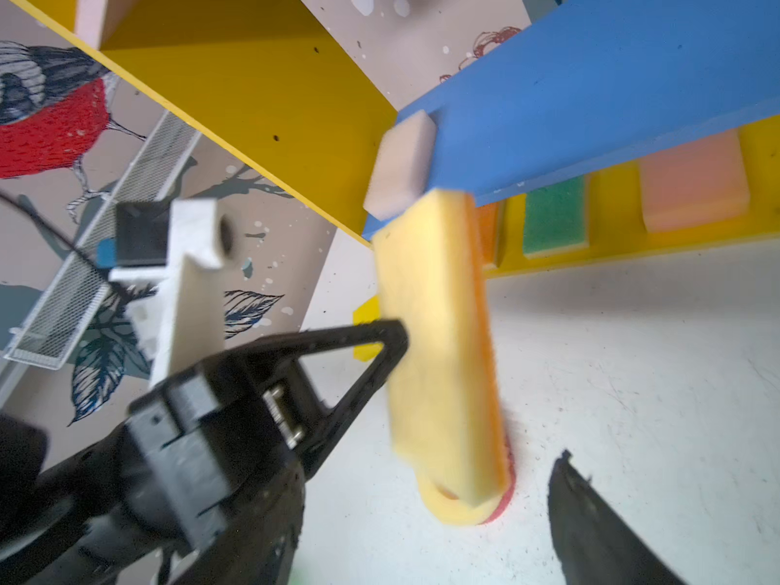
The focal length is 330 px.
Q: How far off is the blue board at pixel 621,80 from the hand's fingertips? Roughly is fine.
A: 11 inches.
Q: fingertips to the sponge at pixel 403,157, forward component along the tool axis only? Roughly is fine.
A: 13 inches.
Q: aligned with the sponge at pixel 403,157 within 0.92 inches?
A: No.
